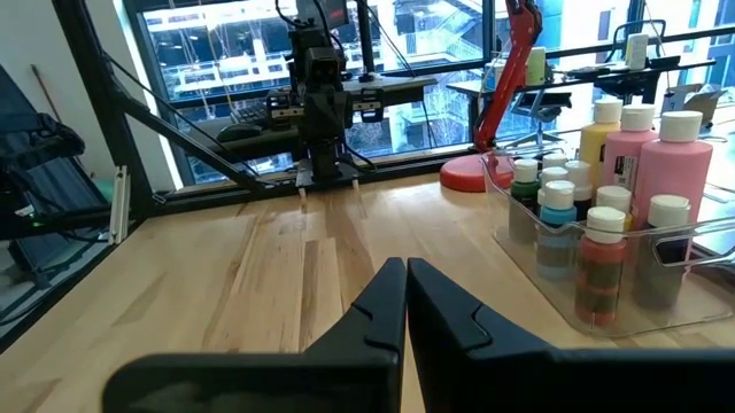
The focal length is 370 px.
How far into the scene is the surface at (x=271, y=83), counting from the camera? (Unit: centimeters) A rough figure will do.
344

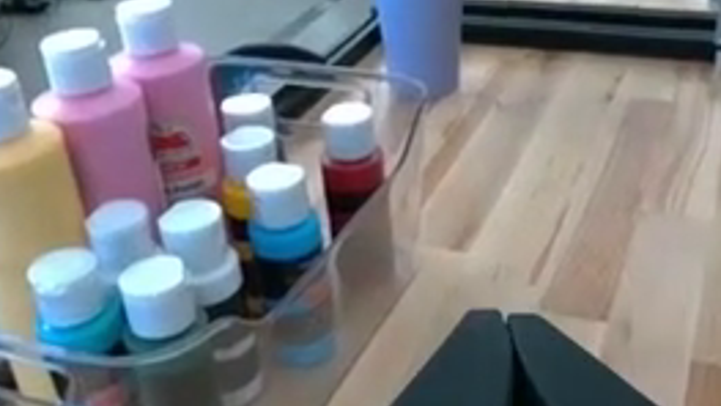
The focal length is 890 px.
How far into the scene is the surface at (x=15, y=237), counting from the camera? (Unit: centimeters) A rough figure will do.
38

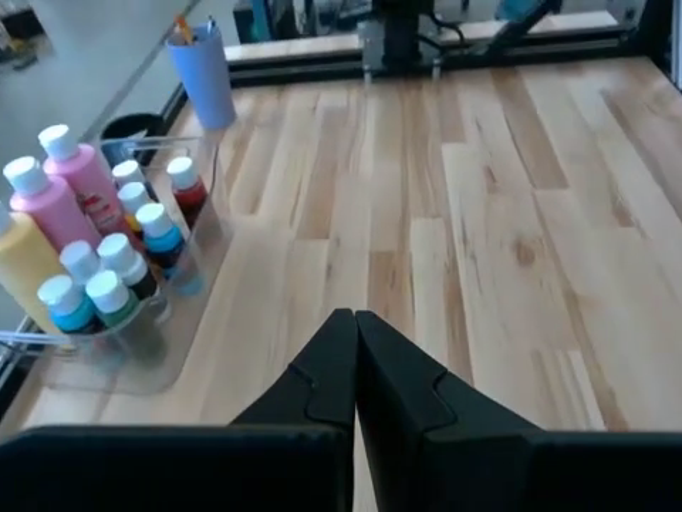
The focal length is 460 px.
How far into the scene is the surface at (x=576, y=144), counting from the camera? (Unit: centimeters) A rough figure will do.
58

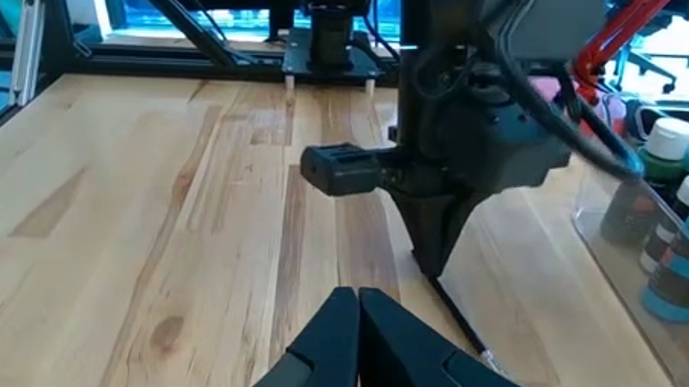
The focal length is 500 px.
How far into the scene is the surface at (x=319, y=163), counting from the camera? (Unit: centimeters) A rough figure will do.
29

